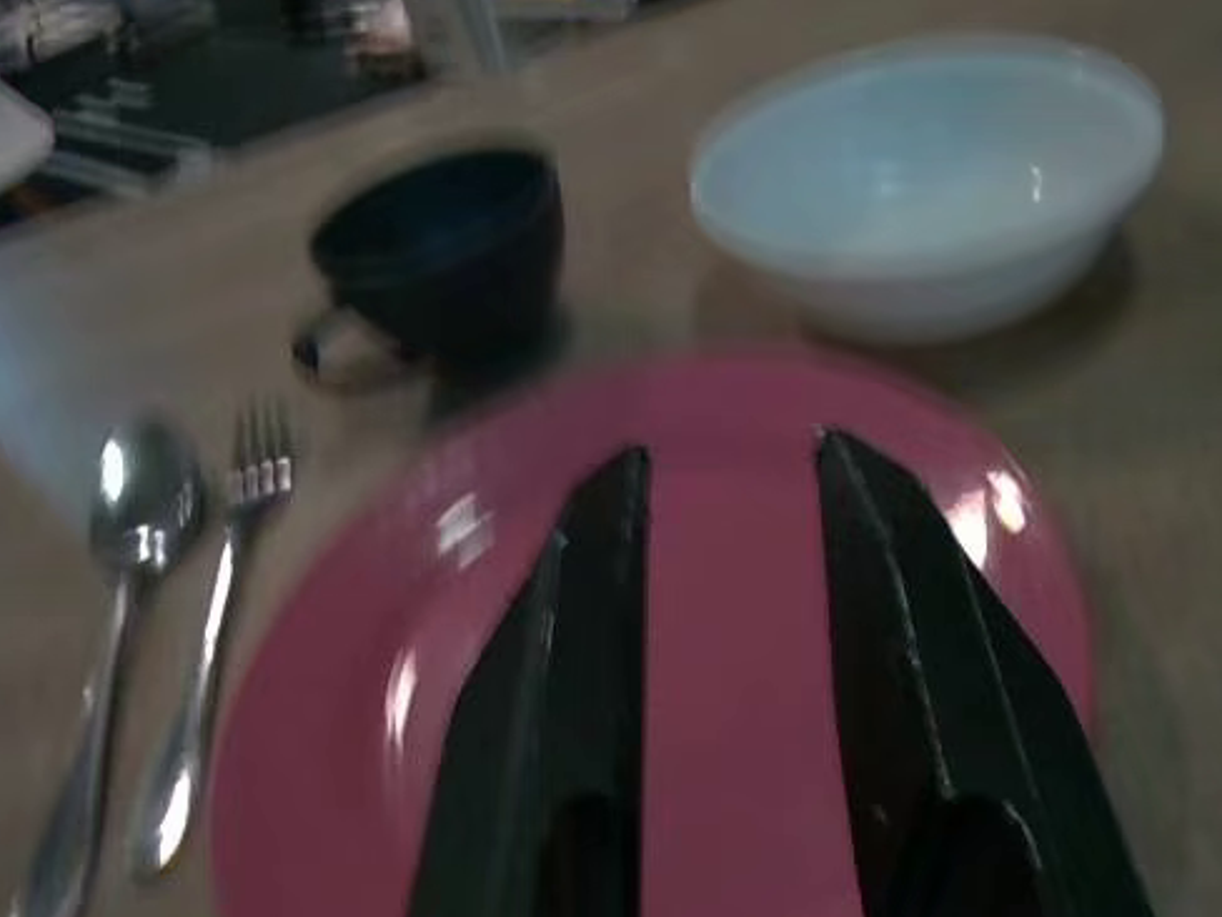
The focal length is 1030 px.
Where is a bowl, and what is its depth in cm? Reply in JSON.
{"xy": [922, 186], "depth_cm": 38.3}
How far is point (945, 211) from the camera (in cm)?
37.3
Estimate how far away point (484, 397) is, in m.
0.361
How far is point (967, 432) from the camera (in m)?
0.267
